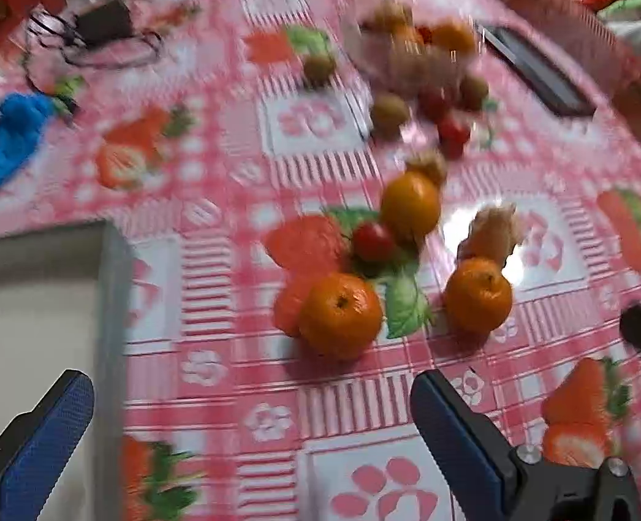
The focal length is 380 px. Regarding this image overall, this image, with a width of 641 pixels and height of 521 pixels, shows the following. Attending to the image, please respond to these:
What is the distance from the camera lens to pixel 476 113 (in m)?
0.270

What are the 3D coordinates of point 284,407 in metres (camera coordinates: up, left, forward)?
(-0.067, 0.015, 0.162)

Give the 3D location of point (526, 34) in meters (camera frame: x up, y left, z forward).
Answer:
(0.282, -0.279, 0.368)

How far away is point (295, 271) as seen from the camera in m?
0.196

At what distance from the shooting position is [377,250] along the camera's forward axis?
19.0 cm

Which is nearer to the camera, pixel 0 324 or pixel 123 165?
pixel 0 324

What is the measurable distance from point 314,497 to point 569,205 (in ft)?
0.814

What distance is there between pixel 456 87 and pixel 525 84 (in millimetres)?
103

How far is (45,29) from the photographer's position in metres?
0.366

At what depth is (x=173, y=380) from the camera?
0.165m

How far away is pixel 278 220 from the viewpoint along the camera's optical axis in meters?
0.212

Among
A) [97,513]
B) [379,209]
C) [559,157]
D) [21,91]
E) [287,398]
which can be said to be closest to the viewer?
[97,513]

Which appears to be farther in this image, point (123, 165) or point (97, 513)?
point (123, 165)

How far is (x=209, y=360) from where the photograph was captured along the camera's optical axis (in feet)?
0.561

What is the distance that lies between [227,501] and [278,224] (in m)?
0.147

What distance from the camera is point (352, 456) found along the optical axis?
15.2 centimetres

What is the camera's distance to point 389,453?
15.3cm

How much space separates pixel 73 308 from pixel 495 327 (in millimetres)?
224

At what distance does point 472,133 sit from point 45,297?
0.313m

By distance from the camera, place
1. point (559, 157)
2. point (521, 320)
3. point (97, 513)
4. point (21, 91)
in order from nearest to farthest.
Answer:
point (97, 513)
point (521, 320)
point (559, 157)
point (21, 91)

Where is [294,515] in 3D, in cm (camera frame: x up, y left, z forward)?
(-11.0, 0.6, 13.7)

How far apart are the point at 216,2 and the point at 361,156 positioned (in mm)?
331

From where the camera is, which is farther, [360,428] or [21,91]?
[21,91]
